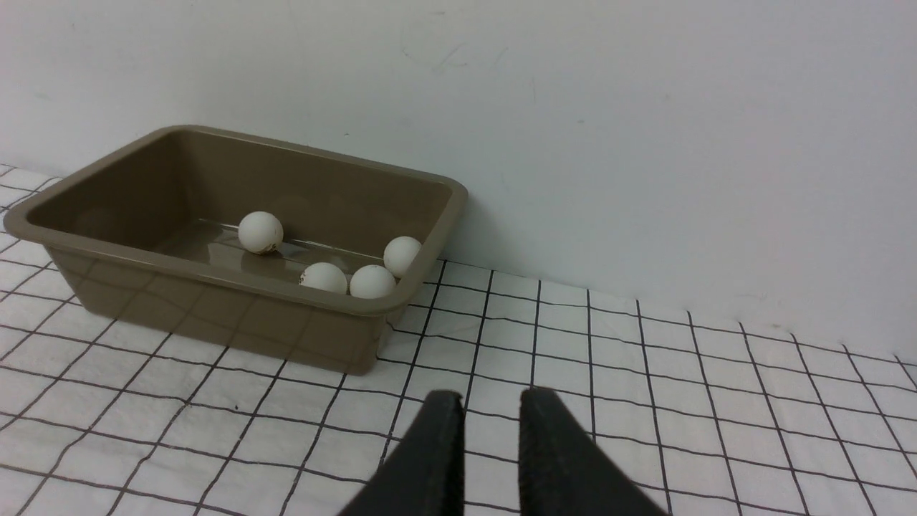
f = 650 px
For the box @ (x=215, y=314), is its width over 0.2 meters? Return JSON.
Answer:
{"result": true}
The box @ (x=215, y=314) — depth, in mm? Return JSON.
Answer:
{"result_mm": 487}
